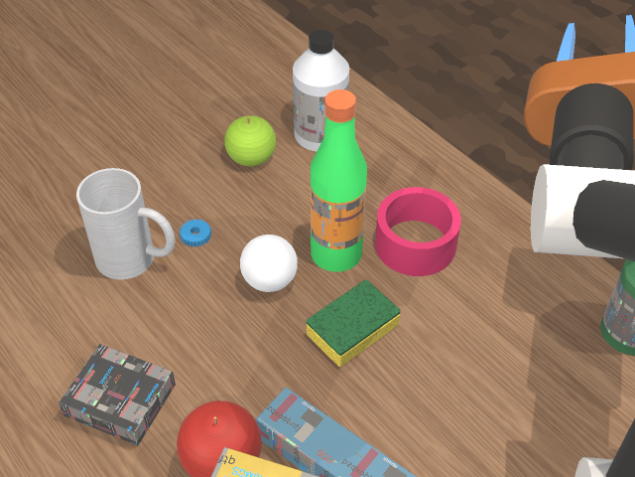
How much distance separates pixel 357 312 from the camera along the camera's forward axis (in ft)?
3.242

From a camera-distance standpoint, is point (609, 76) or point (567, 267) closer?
point (609, 76)

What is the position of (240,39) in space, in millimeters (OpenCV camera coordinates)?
(-112, -289, 1344)

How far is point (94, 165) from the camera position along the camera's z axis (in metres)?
1.173

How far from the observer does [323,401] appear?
948 mm

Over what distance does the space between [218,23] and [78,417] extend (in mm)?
673

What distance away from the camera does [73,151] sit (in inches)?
46.83

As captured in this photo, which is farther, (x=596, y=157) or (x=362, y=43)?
(x=362, y=43)

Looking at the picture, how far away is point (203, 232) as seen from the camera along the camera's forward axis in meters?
1.088

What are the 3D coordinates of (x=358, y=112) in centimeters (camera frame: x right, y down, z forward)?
(5.5, -16.8, 123.9)

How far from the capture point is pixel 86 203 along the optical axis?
1.018 metres

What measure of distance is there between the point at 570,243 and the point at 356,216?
359mm

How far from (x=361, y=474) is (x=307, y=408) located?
0.281ft

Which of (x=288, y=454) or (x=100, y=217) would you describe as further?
(x=100, y=217)

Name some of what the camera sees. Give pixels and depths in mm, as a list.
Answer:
- bottle (337, 189): 958 mm
- gear (196, 238): 1082 mm

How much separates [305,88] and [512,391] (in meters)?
0.433

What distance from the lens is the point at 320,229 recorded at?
101.4 centimetres

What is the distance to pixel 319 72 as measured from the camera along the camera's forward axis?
1.106m
